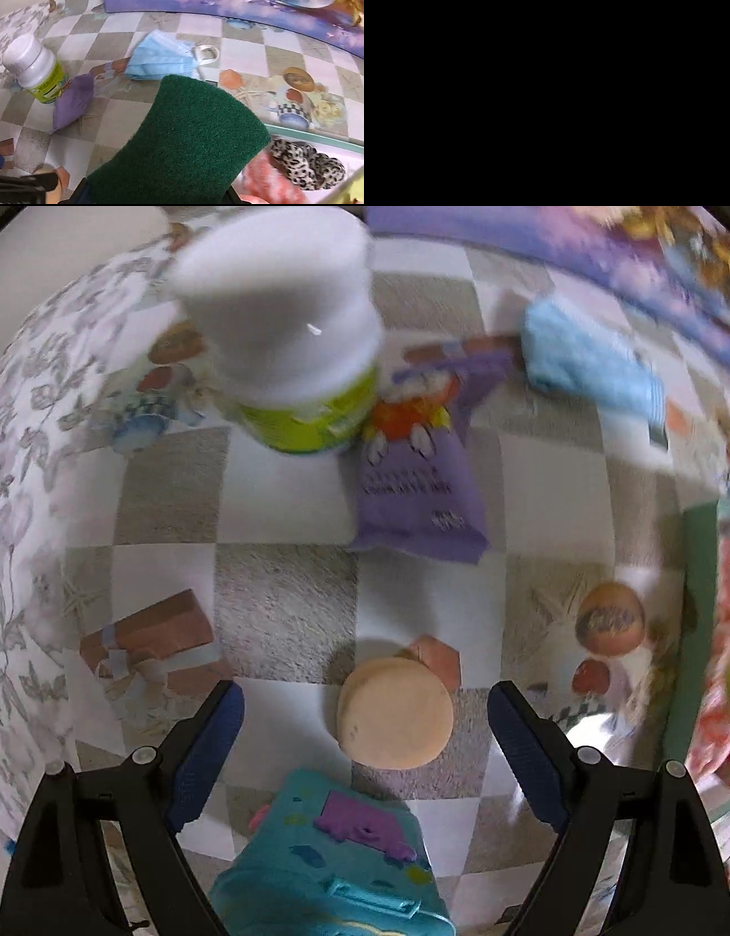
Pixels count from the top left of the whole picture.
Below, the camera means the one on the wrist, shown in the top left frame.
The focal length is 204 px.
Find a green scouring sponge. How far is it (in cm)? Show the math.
Pixel: (175, 158)
Edge pixels: (132, 136), (224, 195)
Size in the image = √((224 − 132)² + (195 − 136)²) = 109 px
Physical size ≈ 5.7 cm
Distance from the camera = focal length × physical size / size in the image = 204 × 5.7 / 109 = 10.7 cm
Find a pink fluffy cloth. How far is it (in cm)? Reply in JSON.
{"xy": [275, 191], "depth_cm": 15.0}
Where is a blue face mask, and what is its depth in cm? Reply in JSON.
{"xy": [162, 56], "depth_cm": 23.4}
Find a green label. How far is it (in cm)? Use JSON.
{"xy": [47, 86], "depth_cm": 22.4}
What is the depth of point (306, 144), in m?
0.177
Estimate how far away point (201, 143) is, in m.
0.103
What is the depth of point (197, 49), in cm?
22.6
